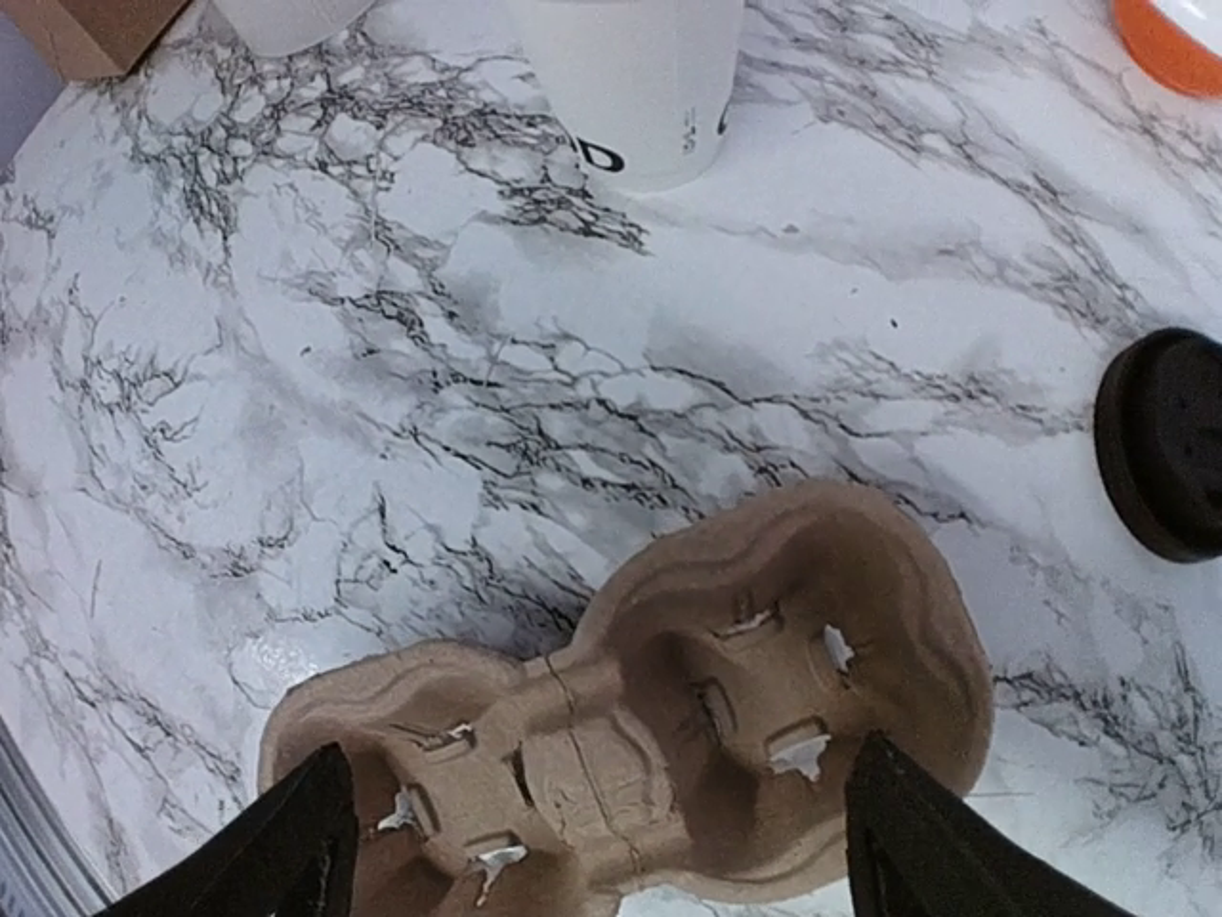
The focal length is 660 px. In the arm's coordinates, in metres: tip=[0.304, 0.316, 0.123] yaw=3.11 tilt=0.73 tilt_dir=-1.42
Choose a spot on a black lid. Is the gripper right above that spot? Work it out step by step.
Black lid: pixel (1159, 392)
Where the gripper would land: (644, 723)
Error right in the image ≈ 0.184 m
Error up in the image ≈ 0.089 m
Image right, in the arm's axes = (cos(yaw), sin(yaw)) = (cos(3.11), sin(3.11)) = (-1.000, 0.032)
Image up, in the arm's axes = (-sin(yaw), cos(yaw)) = (-0.032, -1.000)
Move = error right × image right + error up × image up = 0.184 × (-1.000, 0.032) + 0.089 × (-0.032, -1.000) = (-0.187, -0.083) m
Target = tip + move = (0.304, 0.316) + (-0.187, -0.083) = (0.117, 0.233) m
Distance to move = √((-0.187)² + (-0.083)²) = 0.205 m
Lined up (within 0.02 m)? 0.205 ≥ 0.02, so no
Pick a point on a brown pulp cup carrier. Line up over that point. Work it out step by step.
Brown pulp cup carrier: pixel (676, 749)
Where the gripper would land: (644, 723)
Error right in the image ≈ 0.008 m
Error up in the image ≈ -0.009 m
Image right, in the arm's axes = (cos(yaw), sin(yaw)) = (cos(3.11), sin(3.11)) = (-1.000, 0.032)
Image up, in the arm's axes = (-sin(yaw), cos(yaw)) = (-0.032, -1.000)
Move = error right × image right + error up × image up = 0.008 × (-1.000, 0.032) + (-0.009) × (-0.032, -1.000) = (-0.008, 0.009) m
Target = tip + move = (0.304, 0.316) + (-0.008, 0.009) = (0.296, 0.325) m
Distance to move = √((-0.008)² + 0.009²) = 0.012 m
Lined up to begin with (within 0.02 m)? 0.012 < 0.02, so yes
